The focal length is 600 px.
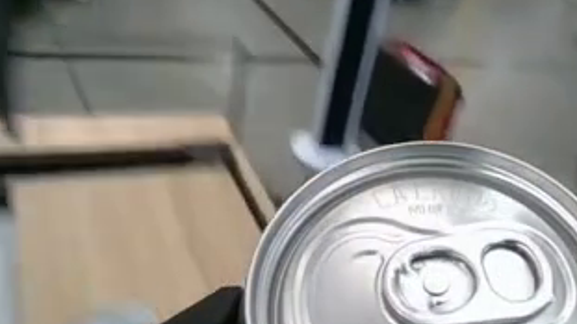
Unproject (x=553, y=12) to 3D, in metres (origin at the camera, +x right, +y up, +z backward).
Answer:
(2.257, 1.285, -4.960)

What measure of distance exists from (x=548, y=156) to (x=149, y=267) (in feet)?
8.514

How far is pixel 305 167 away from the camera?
2.486m

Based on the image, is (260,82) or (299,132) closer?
(299,132)

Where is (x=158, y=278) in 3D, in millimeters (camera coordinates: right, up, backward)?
(-100, -92, -482)

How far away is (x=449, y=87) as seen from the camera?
225.7 centimetres

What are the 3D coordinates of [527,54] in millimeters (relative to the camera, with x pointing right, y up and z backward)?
(1630, 737, -3974)

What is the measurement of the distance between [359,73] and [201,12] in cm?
171.3

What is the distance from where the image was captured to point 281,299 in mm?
91

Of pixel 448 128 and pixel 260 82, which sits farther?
pixel 260 82

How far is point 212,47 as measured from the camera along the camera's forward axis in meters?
3.288

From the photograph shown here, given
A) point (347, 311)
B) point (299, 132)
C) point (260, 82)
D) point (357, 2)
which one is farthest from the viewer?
point (260, 82)

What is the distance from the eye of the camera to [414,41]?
376.4cm

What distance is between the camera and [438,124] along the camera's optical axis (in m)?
2.294

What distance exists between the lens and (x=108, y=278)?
1.556 ft

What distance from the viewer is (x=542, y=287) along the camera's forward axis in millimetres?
85

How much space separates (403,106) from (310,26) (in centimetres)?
151.3

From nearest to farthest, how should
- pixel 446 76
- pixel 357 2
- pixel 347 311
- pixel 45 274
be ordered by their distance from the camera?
pixel 347 311 → pixel 45 274 → pixel 357 2 → pixel 446 76

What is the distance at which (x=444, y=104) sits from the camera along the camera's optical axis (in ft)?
7.410

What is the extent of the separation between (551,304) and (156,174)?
1.779 ft

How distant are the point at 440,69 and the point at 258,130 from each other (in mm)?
822

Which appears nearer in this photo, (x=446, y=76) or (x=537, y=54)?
(x=446, y=76)

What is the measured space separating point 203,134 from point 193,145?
0.037 metres
